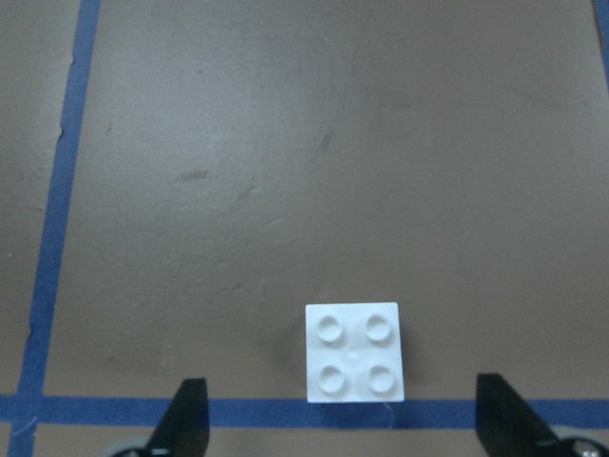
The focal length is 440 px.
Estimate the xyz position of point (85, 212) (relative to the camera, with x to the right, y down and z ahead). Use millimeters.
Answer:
(-94, -7, 187)

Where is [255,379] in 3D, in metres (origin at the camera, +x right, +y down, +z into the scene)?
(-0.019, 0.057, 0.167)

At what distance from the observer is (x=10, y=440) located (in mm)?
166

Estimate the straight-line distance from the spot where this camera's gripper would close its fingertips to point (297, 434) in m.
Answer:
0.023

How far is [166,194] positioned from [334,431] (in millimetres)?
115

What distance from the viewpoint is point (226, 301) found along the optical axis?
0.573ft

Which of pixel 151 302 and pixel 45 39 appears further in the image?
pixel 45 39

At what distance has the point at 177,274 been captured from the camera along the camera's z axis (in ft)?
0.585

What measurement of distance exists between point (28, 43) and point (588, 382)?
0.923 feet

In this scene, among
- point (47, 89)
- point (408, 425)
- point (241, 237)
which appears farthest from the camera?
point (47, 89)

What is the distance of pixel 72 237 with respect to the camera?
0.185 m

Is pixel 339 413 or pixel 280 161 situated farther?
pixel 280 161

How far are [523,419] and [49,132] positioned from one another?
0.697ft

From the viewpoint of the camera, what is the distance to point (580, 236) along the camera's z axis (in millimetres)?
173

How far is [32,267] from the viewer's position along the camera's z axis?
182 millimetres

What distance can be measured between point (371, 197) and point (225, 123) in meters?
0.071

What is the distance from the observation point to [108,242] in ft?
0.602

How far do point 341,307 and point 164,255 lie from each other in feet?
0.254

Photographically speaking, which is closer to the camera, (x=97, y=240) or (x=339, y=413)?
(x=339, y=413)

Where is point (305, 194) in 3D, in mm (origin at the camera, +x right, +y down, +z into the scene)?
(0, -14, 184)

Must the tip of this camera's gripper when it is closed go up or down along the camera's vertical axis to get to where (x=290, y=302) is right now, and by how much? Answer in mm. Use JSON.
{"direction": "up", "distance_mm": 29}

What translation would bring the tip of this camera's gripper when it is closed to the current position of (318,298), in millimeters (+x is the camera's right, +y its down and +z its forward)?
(-7, -30, 13)

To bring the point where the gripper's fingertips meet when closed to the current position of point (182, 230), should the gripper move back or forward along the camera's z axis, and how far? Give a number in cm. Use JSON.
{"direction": "forward", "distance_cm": 2.3}

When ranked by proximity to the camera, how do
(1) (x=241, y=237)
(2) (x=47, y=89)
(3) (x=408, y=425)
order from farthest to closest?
(2) (x=47, y=89) > (1) (x=241, y=237) > (3) (x=408, y=425)

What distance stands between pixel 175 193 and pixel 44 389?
0.299ft

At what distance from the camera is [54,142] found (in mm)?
196

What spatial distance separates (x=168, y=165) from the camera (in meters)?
0.191
